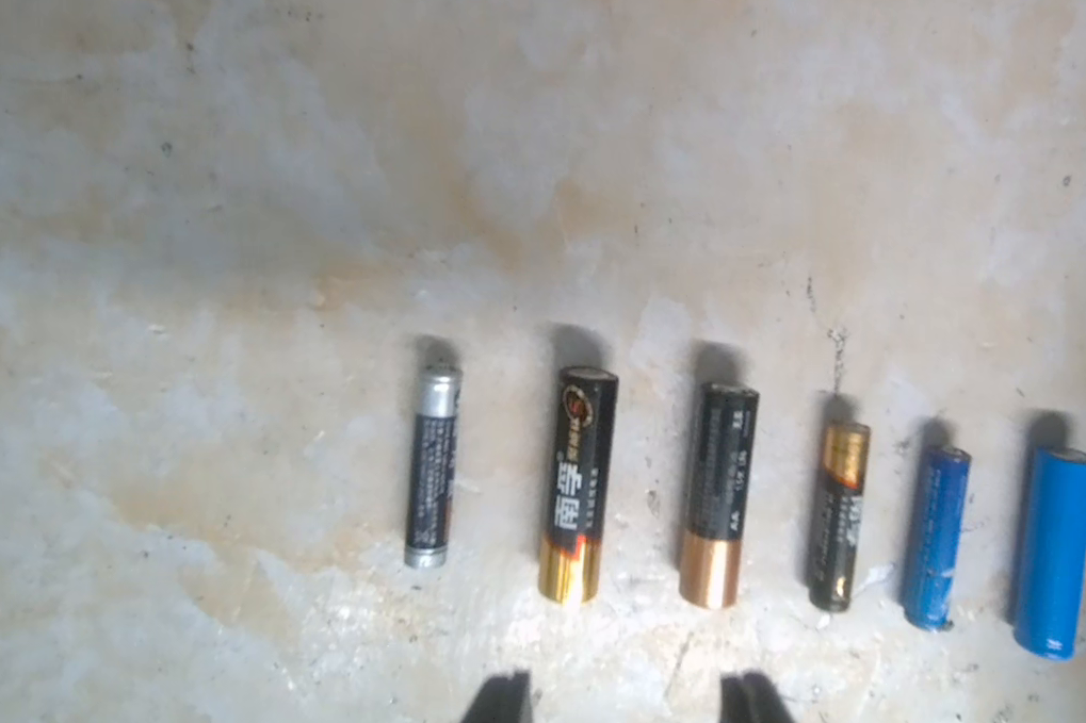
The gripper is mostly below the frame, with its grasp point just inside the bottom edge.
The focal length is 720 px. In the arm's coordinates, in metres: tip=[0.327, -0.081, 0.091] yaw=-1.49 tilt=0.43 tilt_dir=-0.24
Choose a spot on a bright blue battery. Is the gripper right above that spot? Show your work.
Bright blue battery: pixel (1054, 547)
Spot straight below the gripper: (606, 523)
Error right in the picture ≈ 0.110 m
Error up in the picture ≈ -0.011 m
Picture right, in the arm's axes = (cos(yaw), sin(yaw)) = (cos(-1.49), sin(-1.49)) = (0.081, -0.997)
Picture up, in the arm's axes = (-sin(yaw), cos(yaw)) = (0.997, 0.081)
Move = error right × picture right + error up × picture up = 0.110 × (0.081, -0.997) + (-0.011) × (0.997, 0.081) = (-0.002, -0.111) m
New position = tip + move = (0.327, -0.081) + (-0.002, -0.111) = (0.325, -0.192) m
Length of the move = √((-0.002)² + (-0.111)²) = 0.111 m
Lined up (within 0.02 m)? 0.111 ≥ 0.02, so no
